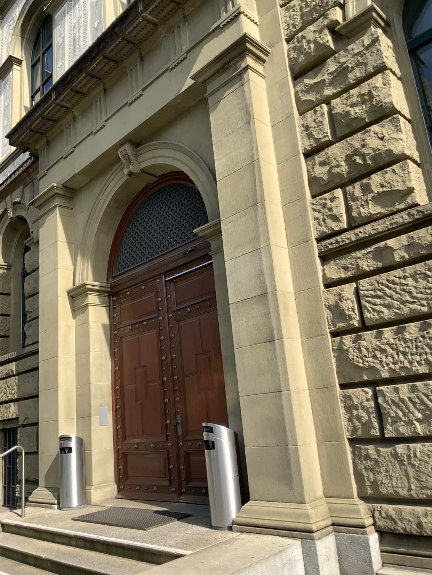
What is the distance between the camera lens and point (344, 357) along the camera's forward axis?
462 cm

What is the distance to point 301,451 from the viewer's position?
447 centimetres

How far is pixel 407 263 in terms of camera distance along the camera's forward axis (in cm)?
435

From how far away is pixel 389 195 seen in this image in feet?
15.1

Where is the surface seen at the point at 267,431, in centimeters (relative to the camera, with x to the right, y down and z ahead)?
(53, 151, 482)

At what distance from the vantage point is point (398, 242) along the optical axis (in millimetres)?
4457

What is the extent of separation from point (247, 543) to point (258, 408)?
1.27 meters

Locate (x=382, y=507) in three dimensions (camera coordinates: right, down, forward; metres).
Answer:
(1.45, 1.97, 4.17)

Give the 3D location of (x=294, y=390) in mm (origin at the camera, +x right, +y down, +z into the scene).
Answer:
(774, 1065, 4660)

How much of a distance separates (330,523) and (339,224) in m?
2.86

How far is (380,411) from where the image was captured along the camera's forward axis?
4.32 metres

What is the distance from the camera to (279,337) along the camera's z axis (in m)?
4.89

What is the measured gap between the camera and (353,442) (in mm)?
4492

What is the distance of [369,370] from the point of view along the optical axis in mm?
4430
